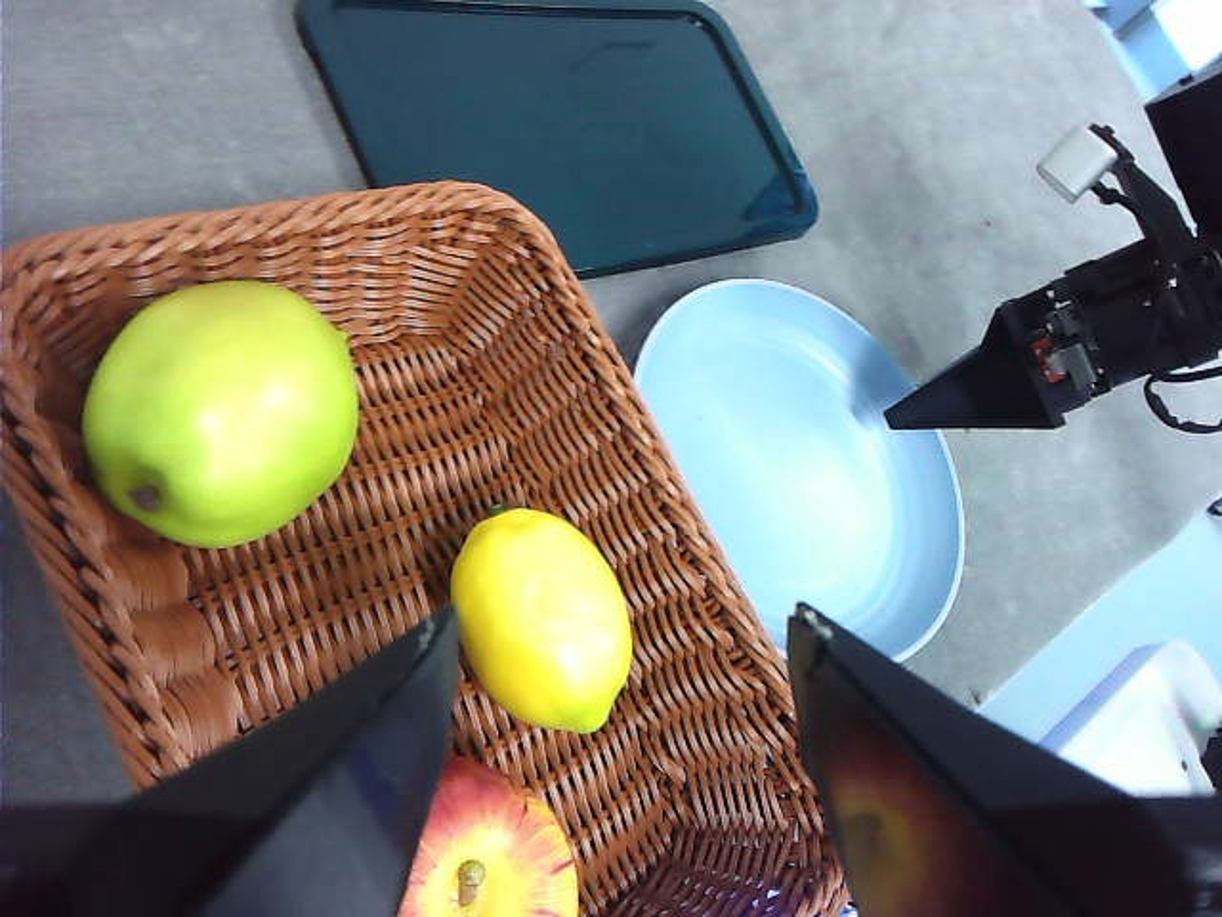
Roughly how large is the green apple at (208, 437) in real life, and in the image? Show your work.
Actual span ≈ 8.2 cm
Edge pixels: (153, 530), (295, 293)
Apparent span = √((295 - 153)² + (530 - 293)²) = 276 px
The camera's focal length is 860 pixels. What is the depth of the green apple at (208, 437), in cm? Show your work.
Distance from the camera = focal length · actual span / apparent span = 860 · 8.2 / 276 = 25.6 cm
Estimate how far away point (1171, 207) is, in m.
0.359
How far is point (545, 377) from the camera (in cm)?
34.9
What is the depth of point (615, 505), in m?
0.336
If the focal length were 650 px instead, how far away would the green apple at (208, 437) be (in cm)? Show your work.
Distance from the camera = focal length · actual span / apparent span = 650 · 8.2 / 276 = 19.3 cm
